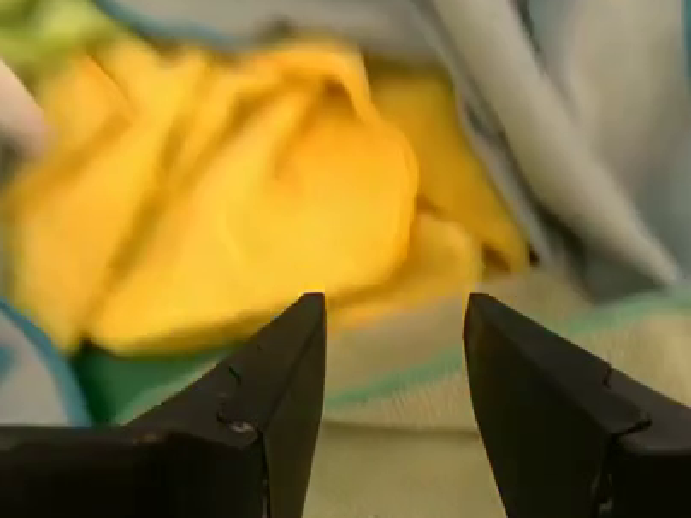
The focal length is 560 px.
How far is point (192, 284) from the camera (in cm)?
20.6
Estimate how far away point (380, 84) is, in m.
0.247
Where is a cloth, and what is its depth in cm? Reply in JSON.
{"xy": [269, 151], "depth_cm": 22.2}
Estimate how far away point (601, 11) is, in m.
0.232
